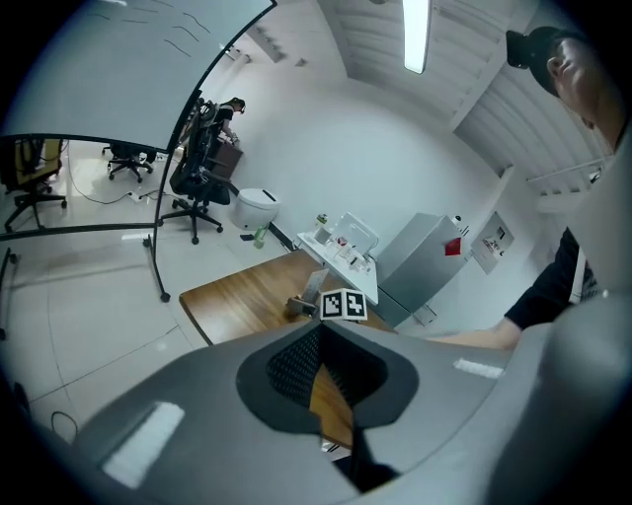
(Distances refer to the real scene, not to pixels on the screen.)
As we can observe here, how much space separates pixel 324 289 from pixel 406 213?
4.845 feet

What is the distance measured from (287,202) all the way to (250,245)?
31.59 inches

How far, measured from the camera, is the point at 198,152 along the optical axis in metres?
0.915

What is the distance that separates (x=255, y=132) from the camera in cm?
205.2

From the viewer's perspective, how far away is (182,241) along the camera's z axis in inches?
43.94

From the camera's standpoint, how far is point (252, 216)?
69.35 inches

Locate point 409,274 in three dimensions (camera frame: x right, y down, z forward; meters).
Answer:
(0.801, 0.208, 1.172)

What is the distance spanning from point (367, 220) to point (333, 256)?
1082mm

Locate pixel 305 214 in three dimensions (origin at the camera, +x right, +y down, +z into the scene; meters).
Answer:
(-0.155, -0.491, 1.972)

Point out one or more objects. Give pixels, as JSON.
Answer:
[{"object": "stand", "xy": [308, 294]}]

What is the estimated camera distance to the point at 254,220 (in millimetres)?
1815

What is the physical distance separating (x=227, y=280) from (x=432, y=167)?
2.129 metres

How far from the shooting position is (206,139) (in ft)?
2.927

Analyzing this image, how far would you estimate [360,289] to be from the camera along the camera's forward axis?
78.9cm

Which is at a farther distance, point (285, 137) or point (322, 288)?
point (285, 137)

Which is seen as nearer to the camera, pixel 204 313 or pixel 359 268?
pixel 204 313

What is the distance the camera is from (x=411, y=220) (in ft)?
4.908

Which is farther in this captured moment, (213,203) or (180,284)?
(213,203)
